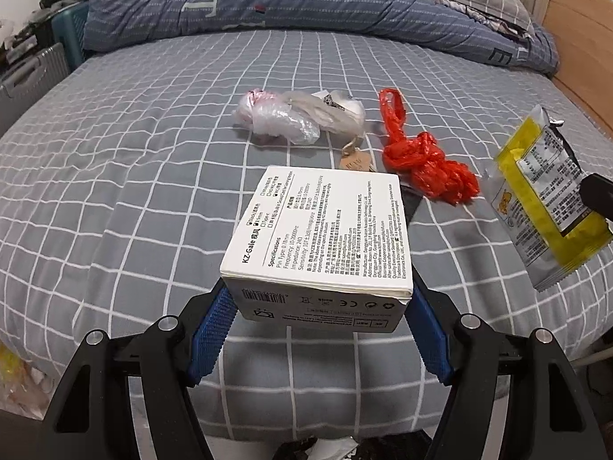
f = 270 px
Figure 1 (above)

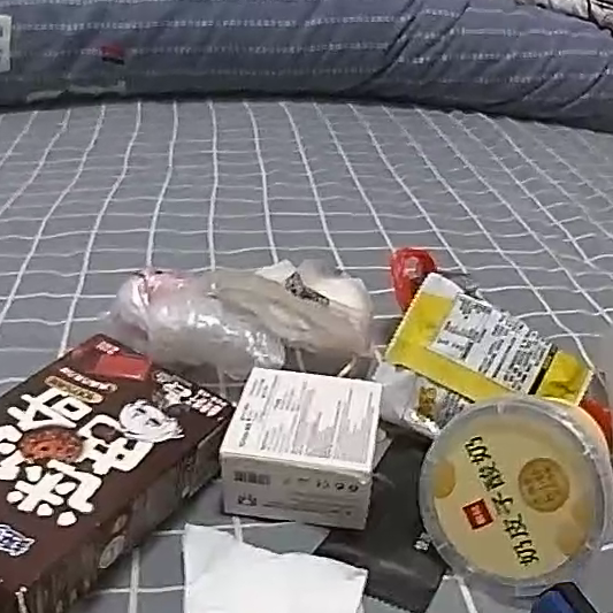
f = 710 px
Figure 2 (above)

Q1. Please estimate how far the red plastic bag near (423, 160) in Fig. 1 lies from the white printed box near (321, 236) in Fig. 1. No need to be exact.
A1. Roughly 8 inches in a straight line.

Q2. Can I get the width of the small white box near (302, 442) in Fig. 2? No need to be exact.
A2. Somewhere near 3 inches.

